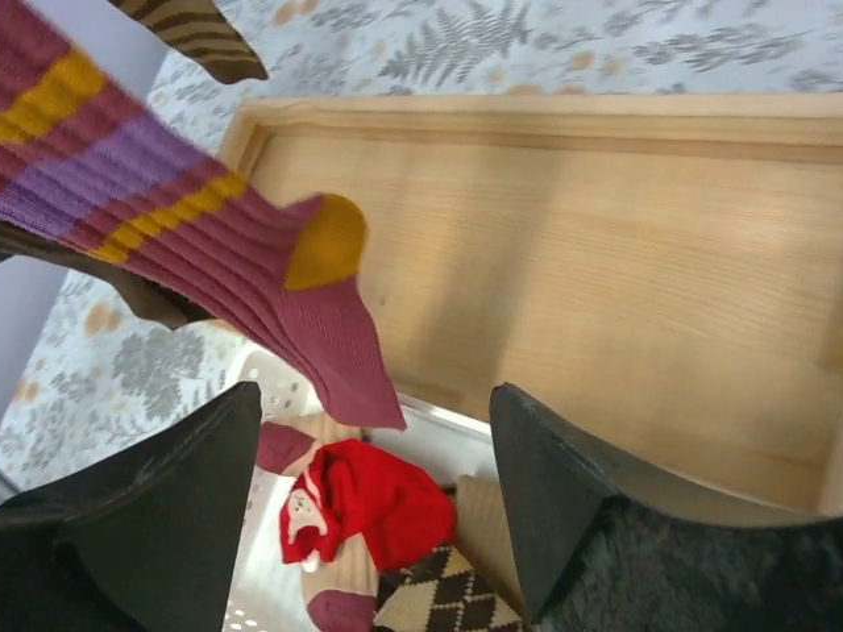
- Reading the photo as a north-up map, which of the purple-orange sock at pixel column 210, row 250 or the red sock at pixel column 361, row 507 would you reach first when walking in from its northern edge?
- the purple-orange sock
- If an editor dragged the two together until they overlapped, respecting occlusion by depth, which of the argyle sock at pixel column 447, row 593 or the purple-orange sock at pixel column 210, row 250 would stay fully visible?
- the purple-orange sock
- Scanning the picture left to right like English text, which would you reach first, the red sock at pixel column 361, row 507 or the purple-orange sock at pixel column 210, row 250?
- the purple-orange sock
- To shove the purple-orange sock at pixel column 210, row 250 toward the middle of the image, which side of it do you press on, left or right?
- left
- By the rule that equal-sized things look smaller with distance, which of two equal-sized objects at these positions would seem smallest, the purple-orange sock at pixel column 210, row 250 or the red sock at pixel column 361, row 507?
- the red sock
